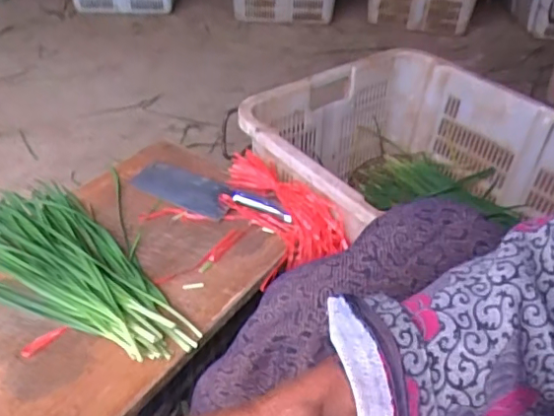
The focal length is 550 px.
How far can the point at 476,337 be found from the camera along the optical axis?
0.33 m

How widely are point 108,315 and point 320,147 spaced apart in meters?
0.67

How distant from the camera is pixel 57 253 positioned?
0.73 m

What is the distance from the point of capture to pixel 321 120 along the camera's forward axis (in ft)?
3.76

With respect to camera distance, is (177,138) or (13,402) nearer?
(13,402)

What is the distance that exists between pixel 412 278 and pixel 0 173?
4.275 feet

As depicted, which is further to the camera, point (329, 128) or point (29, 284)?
point (329, 128)

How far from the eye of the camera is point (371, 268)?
45.8 centimetres

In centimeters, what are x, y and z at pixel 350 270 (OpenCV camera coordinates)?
(6.1, 5.2, 45.5)

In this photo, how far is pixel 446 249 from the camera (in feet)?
1.57

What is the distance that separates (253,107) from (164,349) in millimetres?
508

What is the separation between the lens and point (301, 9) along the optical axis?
96.91 inches

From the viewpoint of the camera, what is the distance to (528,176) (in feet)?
3.52

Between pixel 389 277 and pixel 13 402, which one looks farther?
pixel 13 402

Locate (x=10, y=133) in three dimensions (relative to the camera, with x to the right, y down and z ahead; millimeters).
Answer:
(-770, -215, 1593)

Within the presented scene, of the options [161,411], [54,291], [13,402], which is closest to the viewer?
[13,402]

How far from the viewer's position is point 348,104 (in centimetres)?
119.7

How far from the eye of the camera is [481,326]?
1.097ft

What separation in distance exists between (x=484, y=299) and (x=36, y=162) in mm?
1428

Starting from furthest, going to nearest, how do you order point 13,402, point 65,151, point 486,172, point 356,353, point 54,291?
1. point 65,151
2. point 486,172
3. point 54,291
4. point 13,402
5. point 356,353

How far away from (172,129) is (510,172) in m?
0.98

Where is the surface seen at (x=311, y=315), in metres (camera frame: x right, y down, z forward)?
(0.027, 0.085, 0.433)

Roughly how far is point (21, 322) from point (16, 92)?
1387 mm
